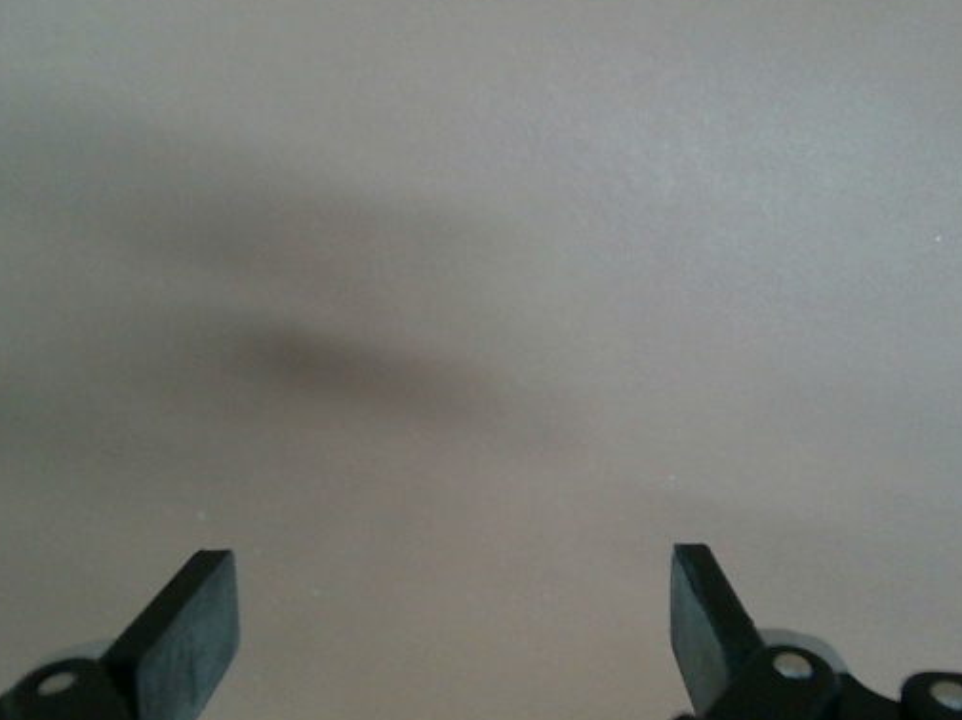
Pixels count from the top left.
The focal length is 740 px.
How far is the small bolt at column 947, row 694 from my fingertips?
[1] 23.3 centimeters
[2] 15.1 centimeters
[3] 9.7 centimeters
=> 3
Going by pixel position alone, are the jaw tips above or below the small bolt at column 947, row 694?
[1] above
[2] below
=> 1
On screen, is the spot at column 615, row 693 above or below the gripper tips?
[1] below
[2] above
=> 1
